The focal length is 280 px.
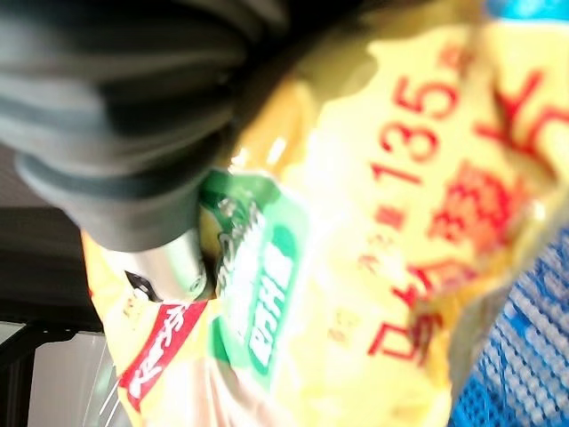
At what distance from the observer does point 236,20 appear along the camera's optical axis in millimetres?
61

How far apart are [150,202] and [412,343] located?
0.07m

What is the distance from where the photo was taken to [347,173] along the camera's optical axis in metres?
0.06

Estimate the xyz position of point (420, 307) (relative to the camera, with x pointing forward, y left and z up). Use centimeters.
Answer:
(6.3, -3.3, -1.8)

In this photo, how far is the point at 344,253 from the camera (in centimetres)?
6.5

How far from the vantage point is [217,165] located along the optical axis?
0.263ft

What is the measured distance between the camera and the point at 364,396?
2.53 inches

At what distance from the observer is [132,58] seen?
0.05 metres

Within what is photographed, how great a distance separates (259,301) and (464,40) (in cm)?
7.3

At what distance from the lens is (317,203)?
0.07 meters

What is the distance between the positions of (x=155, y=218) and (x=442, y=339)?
0.08 m

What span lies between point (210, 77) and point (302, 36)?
0.078ft

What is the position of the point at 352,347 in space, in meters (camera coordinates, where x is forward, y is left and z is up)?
(0.065, -0.019, -0.028)

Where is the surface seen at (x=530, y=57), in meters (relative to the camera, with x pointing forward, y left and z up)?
(0.051, -0.048, 0.032)

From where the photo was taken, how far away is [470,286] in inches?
2.47

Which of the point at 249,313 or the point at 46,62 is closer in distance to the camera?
the point at 46,62

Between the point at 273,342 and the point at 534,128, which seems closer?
the point at 534,128

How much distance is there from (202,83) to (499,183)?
6.7cm

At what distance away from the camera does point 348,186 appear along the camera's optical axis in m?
0.06
